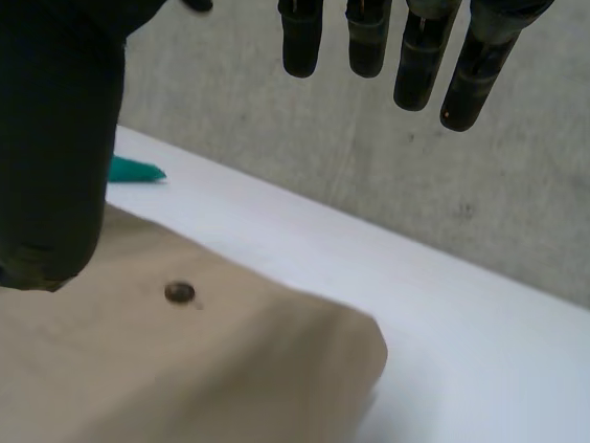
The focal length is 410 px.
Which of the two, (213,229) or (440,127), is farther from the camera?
(440,127)

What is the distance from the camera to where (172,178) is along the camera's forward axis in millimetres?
637

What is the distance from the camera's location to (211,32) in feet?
2.50

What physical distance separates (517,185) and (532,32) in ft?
0.65

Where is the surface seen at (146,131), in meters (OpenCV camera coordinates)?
(-0.322, -0.196, 0.889)

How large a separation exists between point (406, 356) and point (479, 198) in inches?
13.52

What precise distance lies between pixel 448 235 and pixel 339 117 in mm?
254

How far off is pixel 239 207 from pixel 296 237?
105mm

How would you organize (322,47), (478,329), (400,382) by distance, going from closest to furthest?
(400,382) → (478,329) → (322,47)

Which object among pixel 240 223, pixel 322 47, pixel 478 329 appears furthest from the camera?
pixel 322 47

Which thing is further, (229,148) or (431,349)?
(229,148)

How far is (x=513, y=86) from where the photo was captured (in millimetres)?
556

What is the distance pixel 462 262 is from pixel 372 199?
0.17 m

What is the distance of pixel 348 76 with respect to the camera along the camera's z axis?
2.157 ft

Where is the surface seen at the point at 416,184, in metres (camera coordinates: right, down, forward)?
(0.188, -0.057, 0.642)

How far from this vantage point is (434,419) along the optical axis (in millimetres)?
284

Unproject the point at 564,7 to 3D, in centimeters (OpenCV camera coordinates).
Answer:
(33.3, -26.4, 51.3)

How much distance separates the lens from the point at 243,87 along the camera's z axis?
75.3 centimetres

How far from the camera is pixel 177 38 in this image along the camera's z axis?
2.626 ft

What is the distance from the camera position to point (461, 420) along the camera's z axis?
0.29 metres

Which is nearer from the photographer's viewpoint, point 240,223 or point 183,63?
point 240,223

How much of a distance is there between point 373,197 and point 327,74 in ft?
0.70

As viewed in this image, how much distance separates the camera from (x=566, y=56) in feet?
1.71
